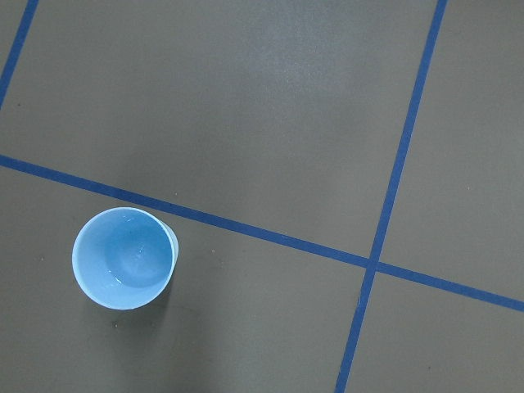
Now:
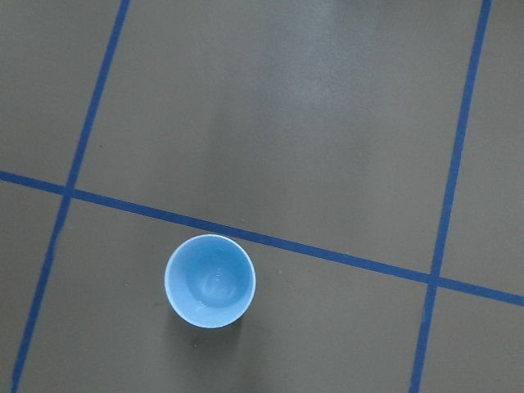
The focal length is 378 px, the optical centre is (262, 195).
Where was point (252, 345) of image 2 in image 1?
[179, 327]
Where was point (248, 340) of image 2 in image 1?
[175, 321]
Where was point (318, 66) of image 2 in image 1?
[267, 31]
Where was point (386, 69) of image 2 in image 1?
[339, 39]
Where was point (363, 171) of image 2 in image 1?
[307, 148]
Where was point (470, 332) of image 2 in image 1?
[405, 319]
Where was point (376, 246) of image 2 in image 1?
[315, 227]
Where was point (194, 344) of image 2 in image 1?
[116, 323]
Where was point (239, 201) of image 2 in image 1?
[173, 173]
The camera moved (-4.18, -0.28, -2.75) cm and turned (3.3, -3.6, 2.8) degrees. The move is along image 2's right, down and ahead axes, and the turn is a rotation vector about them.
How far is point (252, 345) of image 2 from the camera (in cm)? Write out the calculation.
In image 1: (179, 327)
Lens distortion: small
Without the rotation = (179, 327) rotated by (-3.3, 3.6, -2.8) degrees = (209, 354)
Shift in x = 209 - 252 = -43 px
Pixels from centre = 209 - 262 = -53 px
Depth = (focal length * move right - pixels from centre * move ahead) / shift = (378 * (-4.18) - (-53) * (-2.75)) / (-43) = (-1580.04 - 145.75) / (-43) = -1725.79 / (-43) = 40.1 cm
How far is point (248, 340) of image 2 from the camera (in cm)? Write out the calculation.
In image 1: (175, 321)
Lens distortion: small
Without the rotation = (175, 321) rotated by (-3.3, 3.6, -2.8) degrees = (205, 348)
Shift in x = 205 - 248 = -43 px
Pixels from centre = 205 - 262 = -57 px
Depth = (focal length * move right - pixels from centre * move ahead) / shift = (378 * (-4.18) - (-57) * (-2.75)) / (-43) = (-1580.04 - 156.75) / (-43) = -1736.79 / (-43) = 40.4 cm
